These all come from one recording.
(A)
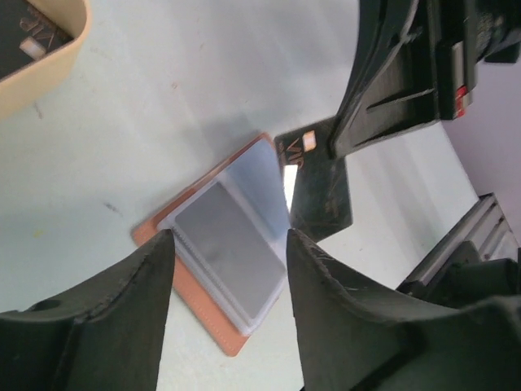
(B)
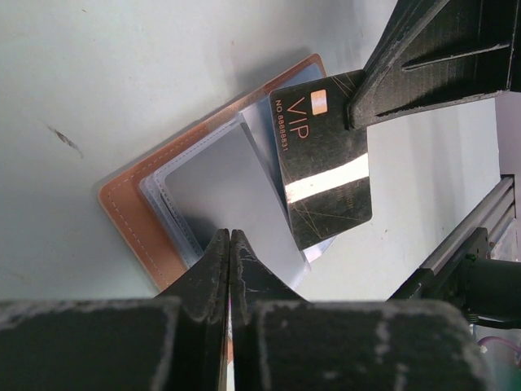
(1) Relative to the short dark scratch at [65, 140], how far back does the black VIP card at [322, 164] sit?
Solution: 2.6 inches.
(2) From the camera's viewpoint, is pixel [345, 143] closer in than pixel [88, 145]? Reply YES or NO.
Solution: NO.
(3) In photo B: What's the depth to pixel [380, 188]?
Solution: 11.2 inches.
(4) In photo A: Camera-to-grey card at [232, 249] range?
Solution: 9.4 inches.
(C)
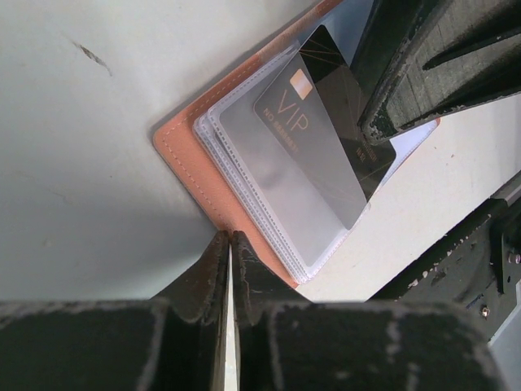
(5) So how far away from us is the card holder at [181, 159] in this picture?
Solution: 5.2 inches.
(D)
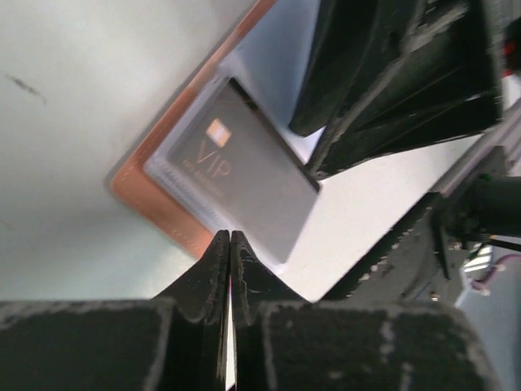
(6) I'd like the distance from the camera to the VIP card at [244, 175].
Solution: 6.7 inches.
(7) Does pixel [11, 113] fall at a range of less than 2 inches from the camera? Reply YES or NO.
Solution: NO.
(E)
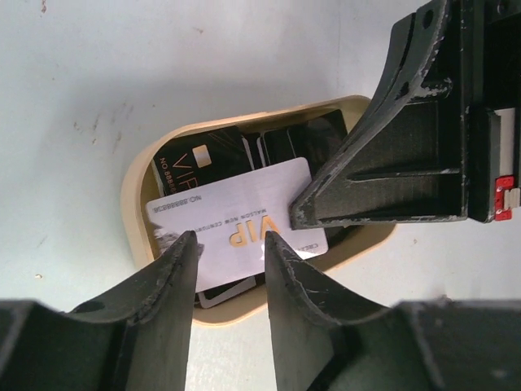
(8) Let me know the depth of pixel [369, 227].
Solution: 10.1 inches.
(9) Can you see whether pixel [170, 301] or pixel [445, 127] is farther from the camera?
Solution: Pixel [445, 127].
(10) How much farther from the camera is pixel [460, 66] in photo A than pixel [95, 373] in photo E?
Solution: 7.5 inches.
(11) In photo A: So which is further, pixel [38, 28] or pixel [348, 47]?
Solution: Pixel [348, 47].
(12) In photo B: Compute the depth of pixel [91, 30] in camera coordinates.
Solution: 4.9 inches.
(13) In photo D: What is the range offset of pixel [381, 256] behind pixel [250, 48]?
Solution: 4.1 inches.
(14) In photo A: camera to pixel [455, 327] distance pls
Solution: 1.7 inches.
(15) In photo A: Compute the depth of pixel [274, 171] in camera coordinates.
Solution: 11.8 inches.
